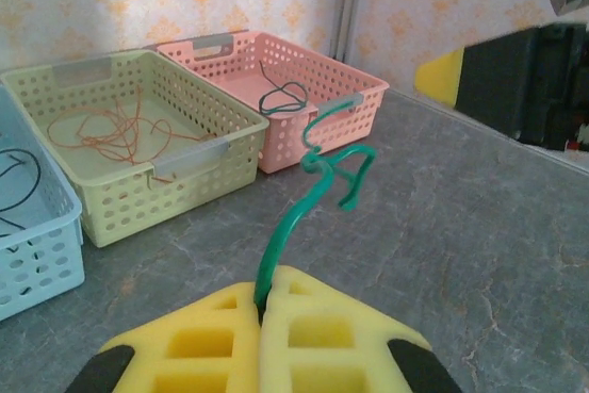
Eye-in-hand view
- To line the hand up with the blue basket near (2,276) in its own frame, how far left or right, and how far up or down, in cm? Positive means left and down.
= (18.5, 14.6)
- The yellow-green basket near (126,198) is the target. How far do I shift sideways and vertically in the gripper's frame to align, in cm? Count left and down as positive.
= (12.2, 14.0)
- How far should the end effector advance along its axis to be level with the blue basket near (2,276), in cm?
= 15.2
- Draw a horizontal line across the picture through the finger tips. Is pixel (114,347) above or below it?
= below
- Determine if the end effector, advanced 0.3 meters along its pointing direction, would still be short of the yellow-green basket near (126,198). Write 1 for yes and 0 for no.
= 0
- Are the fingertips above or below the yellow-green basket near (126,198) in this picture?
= below
